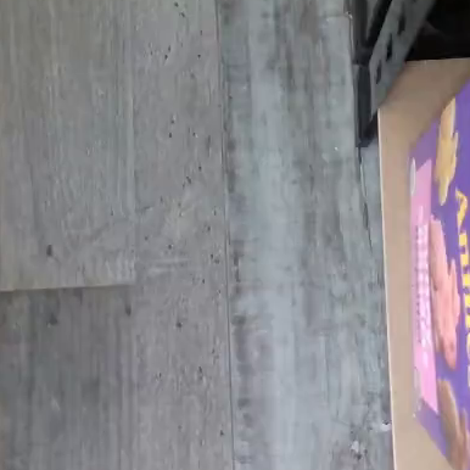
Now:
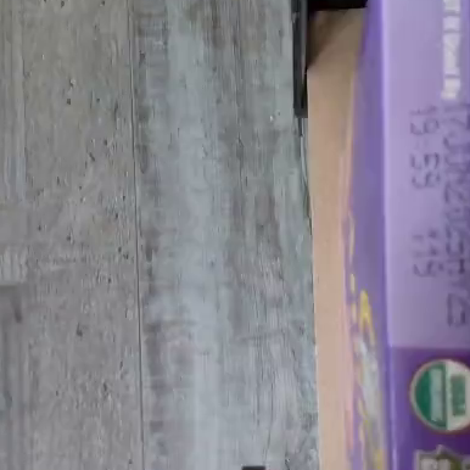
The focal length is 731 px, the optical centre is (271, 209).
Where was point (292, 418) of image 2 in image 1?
[356, 396]
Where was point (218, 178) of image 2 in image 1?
[293, 197]
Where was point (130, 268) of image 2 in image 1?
[221, 271]
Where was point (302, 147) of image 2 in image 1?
[362, 172]
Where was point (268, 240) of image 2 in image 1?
[335, 248]
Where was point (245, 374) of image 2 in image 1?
[316, 359]
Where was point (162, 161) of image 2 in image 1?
[247, 183]
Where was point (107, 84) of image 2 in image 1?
[202, 121]
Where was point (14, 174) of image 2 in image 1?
[124, 194]
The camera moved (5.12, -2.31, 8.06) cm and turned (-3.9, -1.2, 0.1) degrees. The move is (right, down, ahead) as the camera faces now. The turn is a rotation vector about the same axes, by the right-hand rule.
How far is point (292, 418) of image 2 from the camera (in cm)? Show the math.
In image 1: (356, 396)
Lens distortion: small
Without the rotation = (356, 396) rotated by (3.9, 1.2, -0.1) degrees = (370, 344)
Disparity in x = 370 - 292 = 78 px
Pixels from centre = 370 - 271 = 99 px
Depth = (focal length · move right - pixels from centre · move ahead) / disparity = (731 · 5.12 - 99 · 8.06) / 78 = (3742.72 - 797.94) / 78 = 2944.78 / 78 = 37.8 cm
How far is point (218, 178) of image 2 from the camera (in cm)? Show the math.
In image 1: (293, 197)
Lens distortion: small
Without the rotation = (293, 197) rotated by (3.9, 1.2, -0.1) degrees = (308, 147)
Disparity in x = 308 - 218 = 90 px
Pixels from centre = 308 - 271 = 37 px
Depth = (focal length · move right - pixels from centre · move ahead) / disparity = (731 · 5.12 - 37 · 8.06) / 90 = (3742.72 - 298.22) / 90 = 3444.5 / 90 = 38.3 cm
